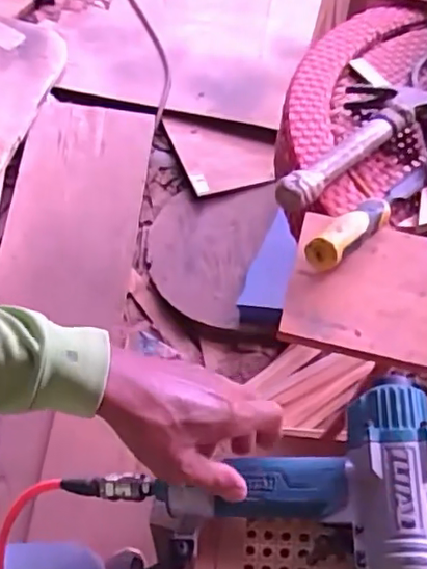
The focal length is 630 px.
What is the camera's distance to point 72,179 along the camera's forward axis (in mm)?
1557

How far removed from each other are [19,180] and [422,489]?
4.366 feet

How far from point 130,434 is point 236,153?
1.36 m

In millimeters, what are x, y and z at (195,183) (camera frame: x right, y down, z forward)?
(-45, -247, 1596)

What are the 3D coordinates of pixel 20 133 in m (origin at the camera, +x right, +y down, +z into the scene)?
(-0.466, -0.361, 1.543)

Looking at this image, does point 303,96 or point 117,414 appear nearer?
point 117,414

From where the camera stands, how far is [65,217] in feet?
5.07

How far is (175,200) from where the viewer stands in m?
1.60

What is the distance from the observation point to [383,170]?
71.5 centimetres

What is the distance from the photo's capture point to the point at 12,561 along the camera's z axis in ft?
2.19

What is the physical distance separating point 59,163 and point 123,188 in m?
0.17

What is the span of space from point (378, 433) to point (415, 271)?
192 mm

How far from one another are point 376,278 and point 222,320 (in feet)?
2.71

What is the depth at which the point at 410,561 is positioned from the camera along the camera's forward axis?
16.06 inches

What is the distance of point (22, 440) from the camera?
4.276 ft

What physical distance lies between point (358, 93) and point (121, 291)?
34.33 inches

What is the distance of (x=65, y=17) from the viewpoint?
1.83m

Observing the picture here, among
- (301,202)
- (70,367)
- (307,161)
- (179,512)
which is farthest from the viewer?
(307,161)

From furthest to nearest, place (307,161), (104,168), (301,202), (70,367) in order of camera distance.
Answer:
(104,168)
(307,161)
(301,202)
(70,367)

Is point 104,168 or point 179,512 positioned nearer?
point 179,512

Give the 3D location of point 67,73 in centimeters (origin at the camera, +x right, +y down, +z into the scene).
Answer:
(-39.6, -56.5, 174.8)

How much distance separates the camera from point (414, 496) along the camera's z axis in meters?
0.43

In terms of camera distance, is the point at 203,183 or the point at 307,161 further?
the point at 203,183
